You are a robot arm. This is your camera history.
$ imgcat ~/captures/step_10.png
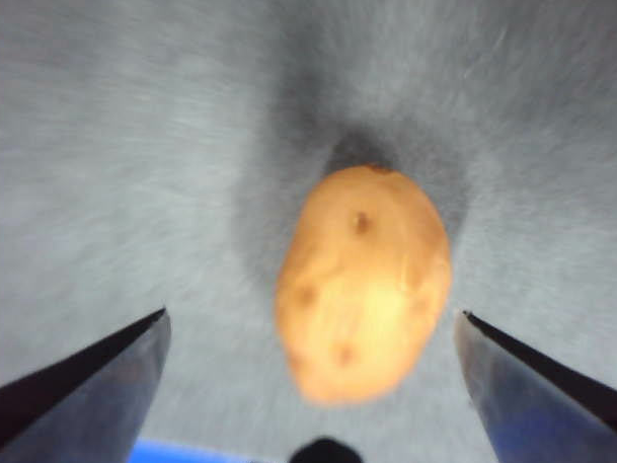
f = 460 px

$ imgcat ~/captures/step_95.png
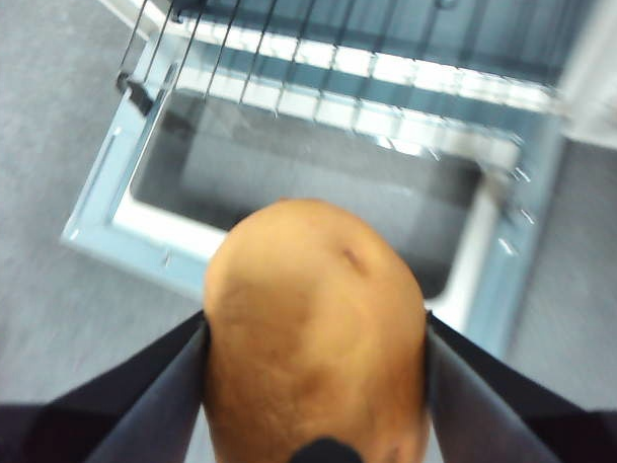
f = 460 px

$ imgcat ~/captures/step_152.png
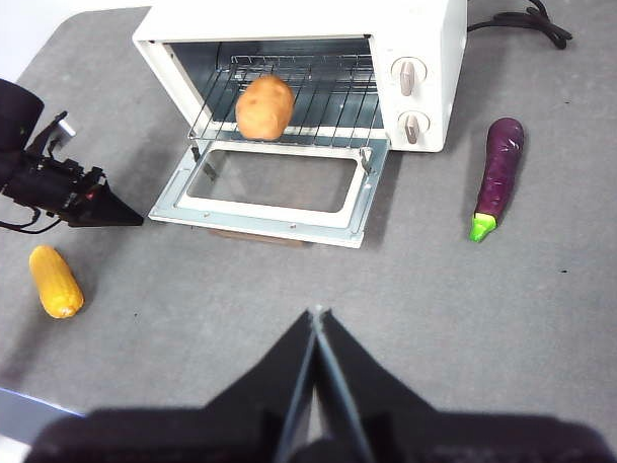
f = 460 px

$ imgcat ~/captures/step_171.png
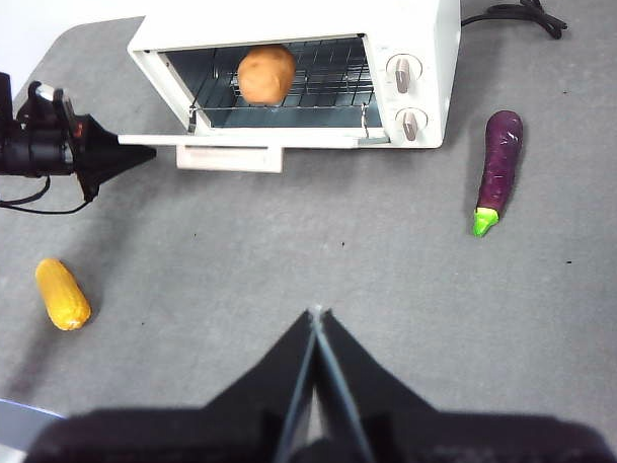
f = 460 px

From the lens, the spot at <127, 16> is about 101.9 cm away.
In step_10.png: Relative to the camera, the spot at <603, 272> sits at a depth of 21.1 cm.
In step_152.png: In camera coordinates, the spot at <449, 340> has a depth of 47.7 cm.
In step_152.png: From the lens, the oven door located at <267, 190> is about 64.9 cm away.
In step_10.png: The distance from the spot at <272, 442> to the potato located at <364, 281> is 13.3 cm.
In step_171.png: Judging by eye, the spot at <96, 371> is 57.7 cm from the camera.
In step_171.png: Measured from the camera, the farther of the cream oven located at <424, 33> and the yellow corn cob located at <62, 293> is the yellow corn cob.
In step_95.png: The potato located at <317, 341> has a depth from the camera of 9.9 cm.
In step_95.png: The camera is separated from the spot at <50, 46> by 42.4 cm.
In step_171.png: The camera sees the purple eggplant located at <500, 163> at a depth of 52.2 cm.
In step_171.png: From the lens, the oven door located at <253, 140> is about 60.6 cm away.
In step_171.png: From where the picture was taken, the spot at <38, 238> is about 72.9 cm away.
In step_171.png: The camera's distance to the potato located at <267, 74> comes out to 52.9 cm.
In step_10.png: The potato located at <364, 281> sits 15.6 cm from the camera.
